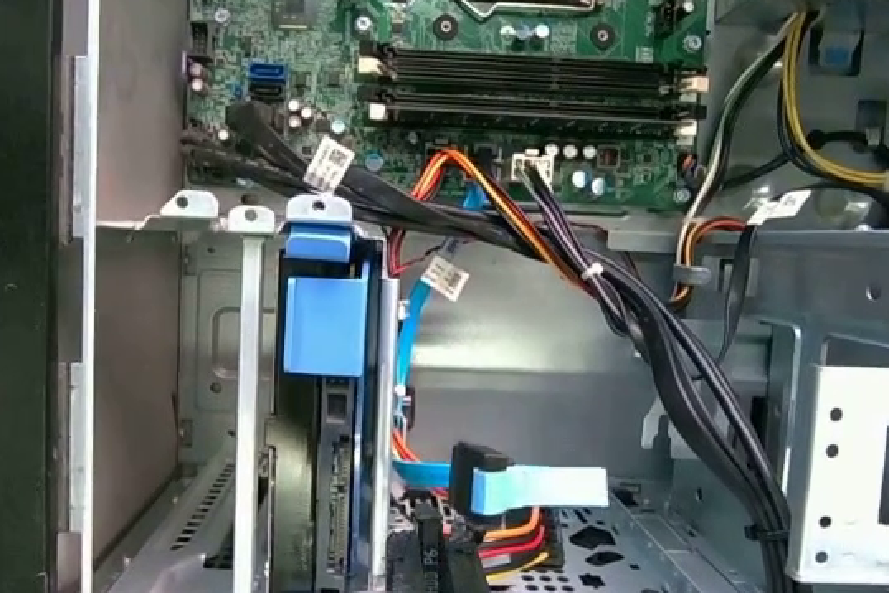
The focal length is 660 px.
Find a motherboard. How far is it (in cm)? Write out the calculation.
Location: (516, 23)
Opposite edges: (190, 28), (705, 48)
Size in the image = sqrt((705 - 190)^2 + (48 - 28)^2) = 515 px
Real size: about 24.2 cm
Distance from the camera = focal length * real size / size in the image = 660 * 24.2 / 515 = 31.0 cm
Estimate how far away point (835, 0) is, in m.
0.284
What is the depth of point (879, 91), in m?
0.323
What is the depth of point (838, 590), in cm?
20.3
